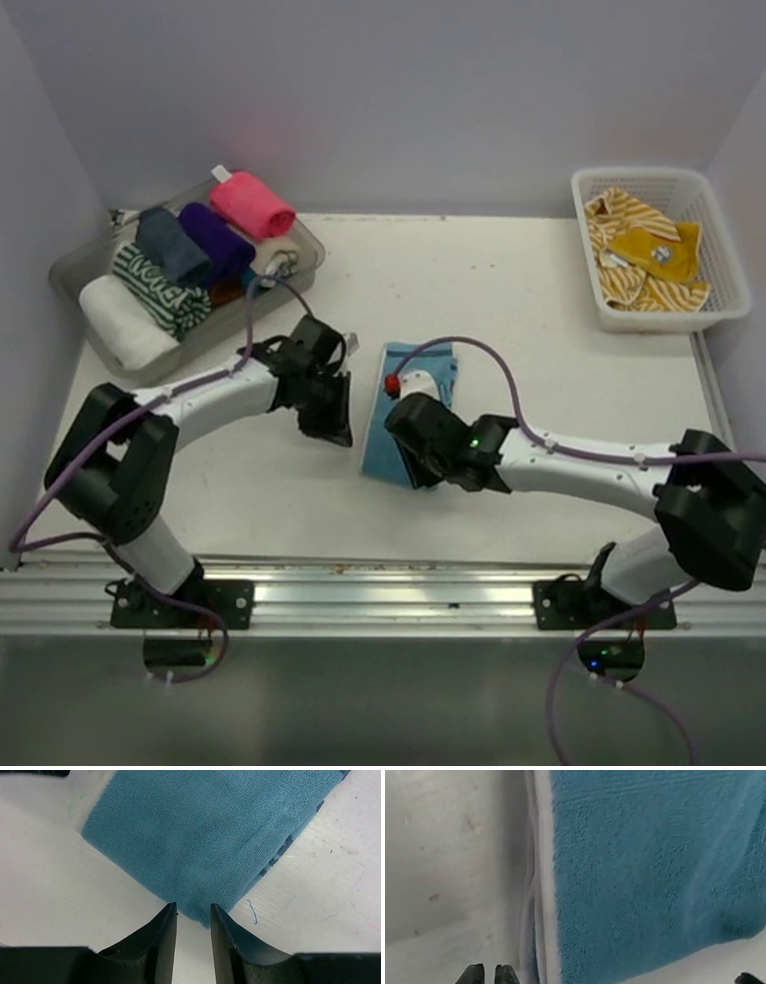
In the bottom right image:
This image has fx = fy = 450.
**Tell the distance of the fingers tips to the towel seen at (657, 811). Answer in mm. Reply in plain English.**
Measured at the fingertips, my distance to the towel seen at (657, 811) is 78mm.

